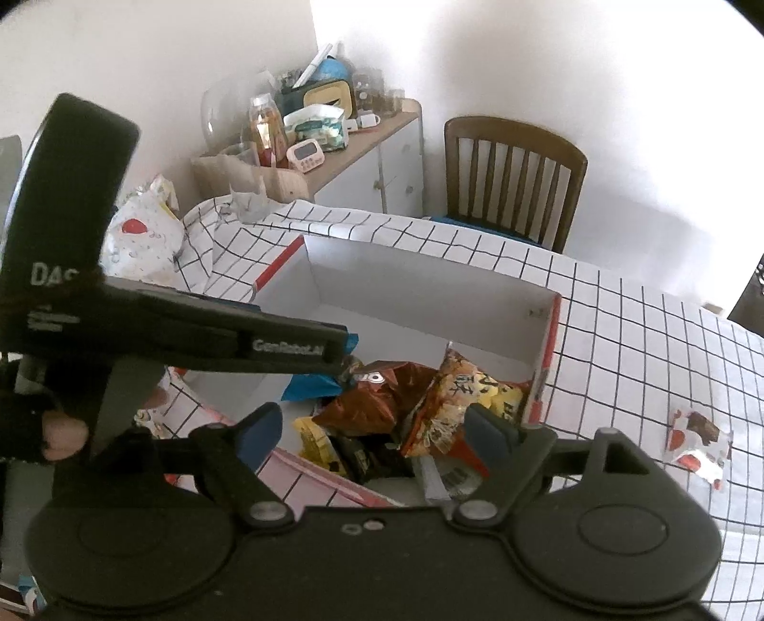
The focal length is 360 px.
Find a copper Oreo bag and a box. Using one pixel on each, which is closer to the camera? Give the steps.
Copper Oreo bag: pixel (388, 389), depth ≈ 27.8 cm
Box: pixel (407, 303), depth ≈ 37.3 cm
Compare the depths: 27.8 < 37.3
Closer to the camera: copper Oreo bag
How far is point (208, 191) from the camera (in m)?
0.726
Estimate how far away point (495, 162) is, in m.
0.957
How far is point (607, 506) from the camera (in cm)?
5.0
